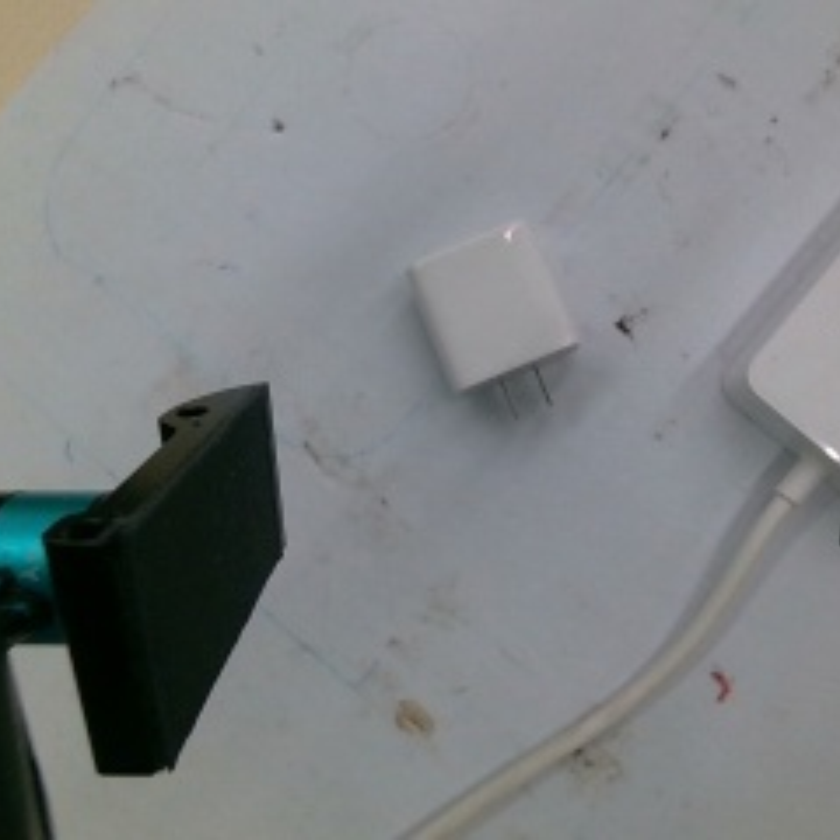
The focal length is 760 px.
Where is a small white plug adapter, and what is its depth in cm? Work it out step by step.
Position in the image: (495, 313)
Edges: (465, 241), (516, 368)
Span in the image = sqrt((516 - 465)^2 + (368 - 241)^2) = 137 px
Physical span: about 4.8 cm
Distance = focal length * physical span / span in the image = 760 * 4.8 / 137 = 26.6 cm
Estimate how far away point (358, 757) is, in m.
0.277
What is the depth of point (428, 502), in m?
0.282
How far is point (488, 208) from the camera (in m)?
0.289
